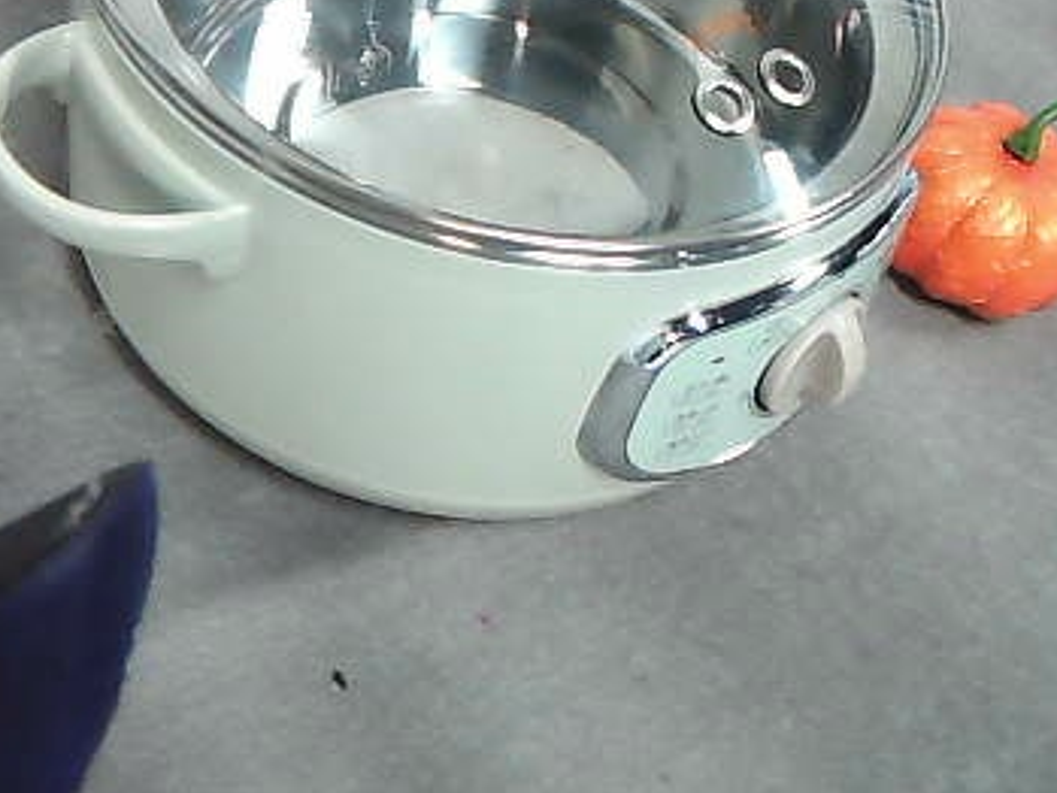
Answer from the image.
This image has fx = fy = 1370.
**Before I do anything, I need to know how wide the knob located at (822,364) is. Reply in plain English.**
0.034 meters

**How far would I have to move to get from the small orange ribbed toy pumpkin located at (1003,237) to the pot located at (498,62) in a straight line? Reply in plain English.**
Just about 0.194 meters.

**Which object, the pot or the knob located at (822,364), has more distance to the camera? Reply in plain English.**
The pot is further.

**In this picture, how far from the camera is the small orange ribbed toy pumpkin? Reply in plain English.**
Its depth is about 0.489 meters.

